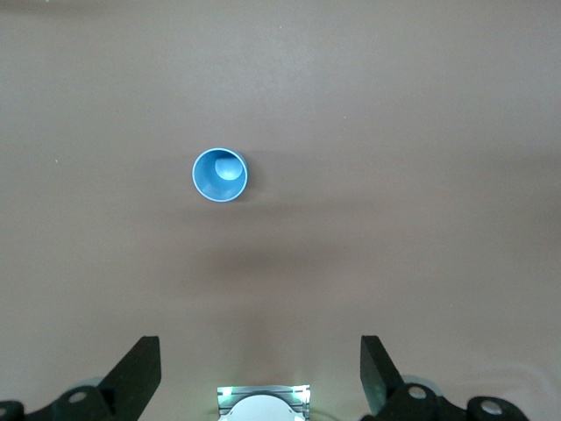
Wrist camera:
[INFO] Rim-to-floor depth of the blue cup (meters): 0.095
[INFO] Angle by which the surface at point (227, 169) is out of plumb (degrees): 88
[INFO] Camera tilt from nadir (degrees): 15
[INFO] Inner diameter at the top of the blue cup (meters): 0.073
